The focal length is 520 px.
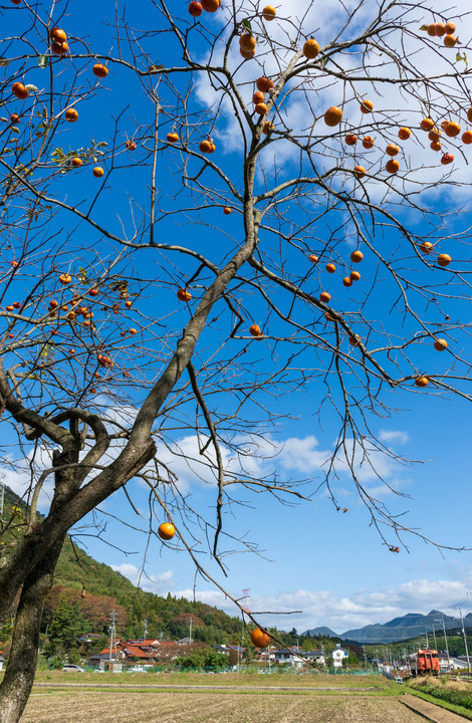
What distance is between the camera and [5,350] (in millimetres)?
2389

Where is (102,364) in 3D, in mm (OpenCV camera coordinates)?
(-745, 14, 2916)

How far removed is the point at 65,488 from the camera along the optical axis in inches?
84.7

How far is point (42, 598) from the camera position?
1.98 m

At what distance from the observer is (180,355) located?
6.28ft

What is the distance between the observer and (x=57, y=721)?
12.8m

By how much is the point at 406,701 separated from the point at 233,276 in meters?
26.7

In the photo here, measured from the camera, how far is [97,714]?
606 inches

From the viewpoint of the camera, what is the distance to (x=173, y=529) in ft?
6.64

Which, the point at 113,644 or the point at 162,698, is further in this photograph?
the point at 113,644

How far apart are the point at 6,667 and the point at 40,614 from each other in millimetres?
250

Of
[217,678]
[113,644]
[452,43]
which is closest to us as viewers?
[452,43]

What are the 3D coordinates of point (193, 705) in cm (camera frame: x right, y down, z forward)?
(-160, 1288, 1950)

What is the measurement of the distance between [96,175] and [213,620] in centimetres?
7878

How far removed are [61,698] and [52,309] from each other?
921 inches

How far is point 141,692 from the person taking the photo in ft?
86.1

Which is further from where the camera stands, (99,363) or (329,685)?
(329,685)

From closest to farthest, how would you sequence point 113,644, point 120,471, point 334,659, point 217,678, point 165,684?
point 120,471
point 165,684
point 217,678
point 113,644
point 334,659

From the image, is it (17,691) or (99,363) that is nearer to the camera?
(17,691)

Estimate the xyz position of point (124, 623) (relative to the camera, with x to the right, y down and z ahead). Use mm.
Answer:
(-11834, 27649, 55031)

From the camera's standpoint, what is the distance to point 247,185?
2260 mm

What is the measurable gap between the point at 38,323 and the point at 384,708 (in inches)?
866

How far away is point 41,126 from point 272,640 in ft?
8.00
